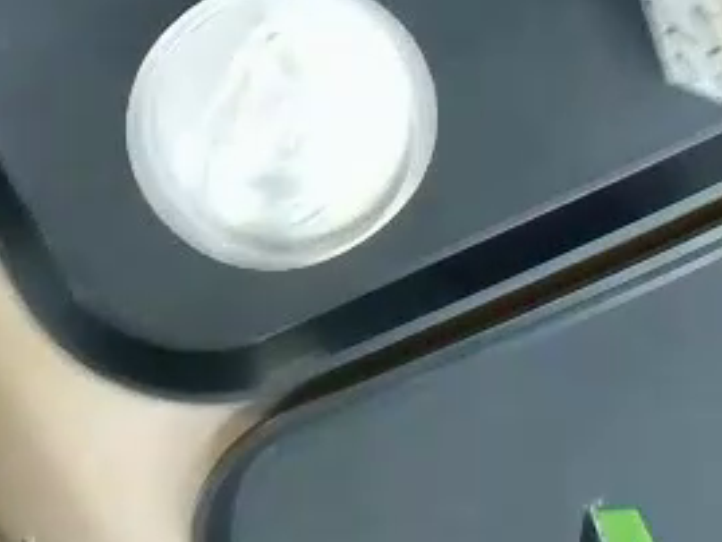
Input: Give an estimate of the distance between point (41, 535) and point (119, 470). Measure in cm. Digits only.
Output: 4.2
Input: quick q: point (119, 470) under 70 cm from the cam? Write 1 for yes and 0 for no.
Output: 1
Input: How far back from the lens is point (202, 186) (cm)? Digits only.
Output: 17.0
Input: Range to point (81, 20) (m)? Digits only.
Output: 0.266
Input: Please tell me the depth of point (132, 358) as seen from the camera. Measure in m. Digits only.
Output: 0.301
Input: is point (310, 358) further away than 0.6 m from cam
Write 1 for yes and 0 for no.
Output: 0
